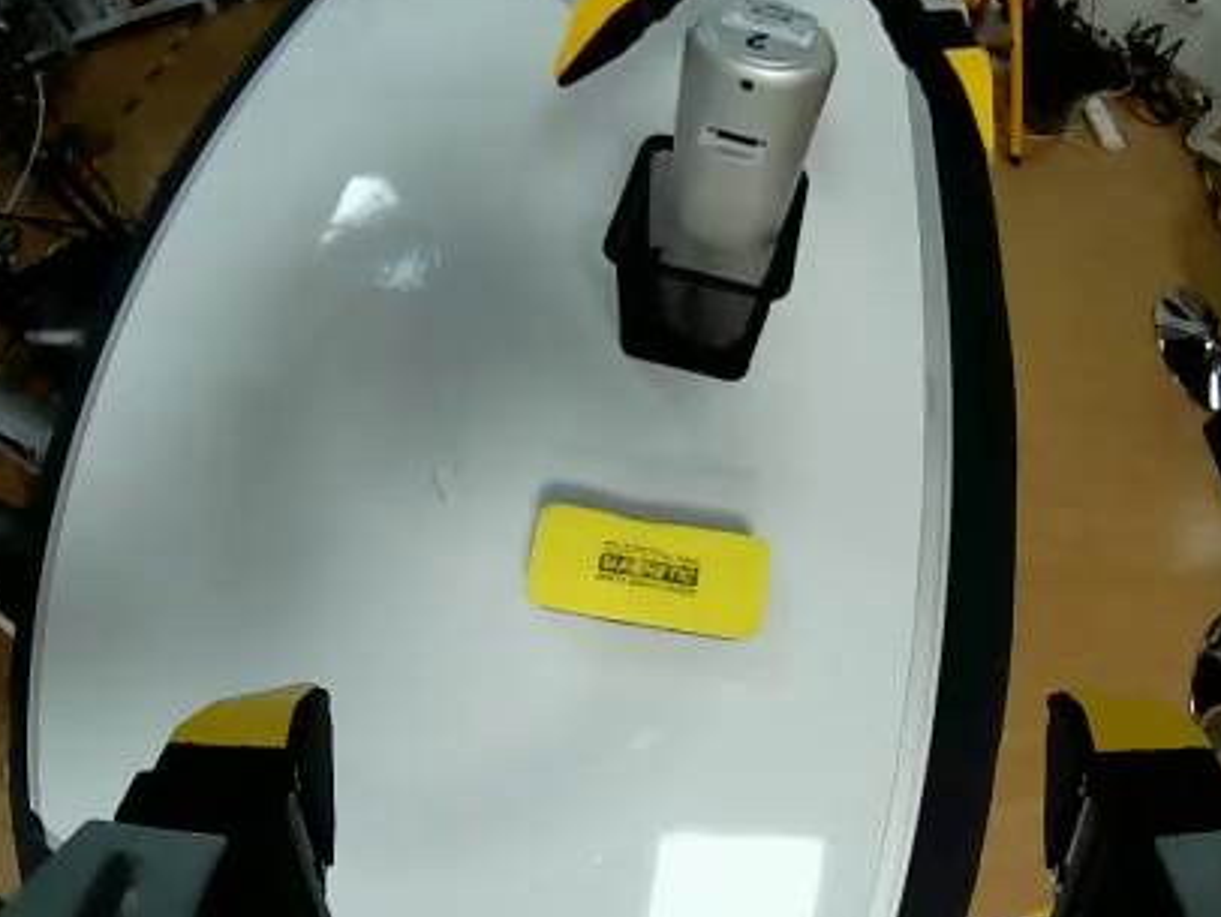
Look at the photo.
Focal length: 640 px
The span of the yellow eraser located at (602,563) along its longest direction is 108 millimeters.
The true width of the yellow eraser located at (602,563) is 47 millimeters.
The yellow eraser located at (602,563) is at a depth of 283 millimeters.
